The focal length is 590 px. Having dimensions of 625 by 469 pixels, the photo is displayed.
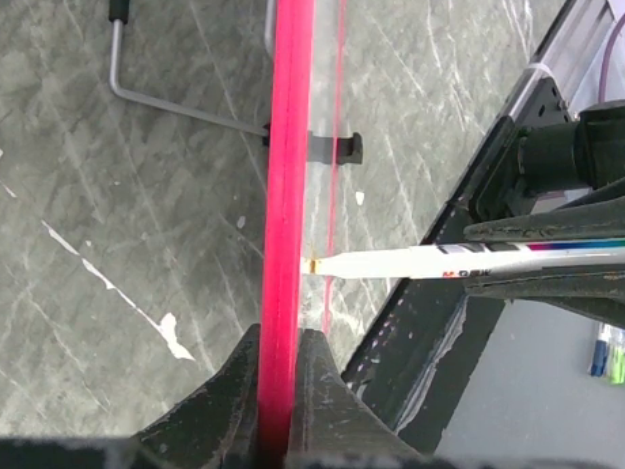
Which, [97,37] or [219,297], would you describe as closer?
[97,37]

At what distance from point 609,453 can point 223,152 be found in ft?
2.020

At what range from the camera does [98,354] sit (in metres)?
0.309

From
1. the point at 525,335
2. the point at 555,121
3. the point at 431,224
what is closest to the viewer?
the point at 431,224

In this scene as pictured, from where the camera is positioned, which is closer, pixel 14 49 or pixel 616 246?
pixel 616 246

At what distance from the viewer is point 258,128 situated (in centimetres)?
37.8

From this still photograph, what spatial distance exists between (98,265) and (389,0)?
1.014ft

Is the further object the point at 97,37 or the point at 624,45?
the point at 624,45

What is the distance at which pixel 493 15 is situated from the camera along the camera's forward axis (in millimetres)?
566

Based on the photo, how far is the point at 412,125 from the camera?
48.1 cm

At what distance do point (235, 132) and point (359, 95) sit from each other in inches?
4.56

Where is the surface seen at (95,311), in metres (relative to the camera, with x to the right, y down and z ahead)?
(-0.115, 0.041, 0.308)

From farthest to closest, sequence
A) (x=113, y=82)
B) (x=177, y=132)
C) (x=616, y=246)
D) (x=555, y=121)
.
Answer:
(x=555, y=121)
(x=177, y=132)
(x=113, y=82)
(x=616, y=246)

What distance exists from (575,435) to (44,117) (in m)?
0.613

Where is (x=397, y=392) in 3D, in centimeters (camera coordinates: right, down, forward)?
(6.6, 12.3, 45.2)

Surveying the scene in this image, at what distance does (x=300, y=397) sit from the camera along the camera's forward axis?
0.308ft

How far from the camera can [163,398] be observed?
13.02 inches

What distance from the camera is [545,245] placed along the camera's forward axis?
0.562 feet

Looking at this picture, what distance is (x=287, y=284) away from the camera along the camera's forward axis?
0.313 feet

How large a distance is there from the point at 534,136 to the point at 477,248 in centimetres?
41.9

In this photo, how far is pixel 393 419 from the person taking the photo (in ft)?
1.467

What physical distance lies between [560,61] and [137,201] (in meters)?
0.509

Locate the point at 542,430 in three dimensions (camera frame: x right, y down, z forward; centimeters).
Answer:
(23.8, 20.2, 59.1)
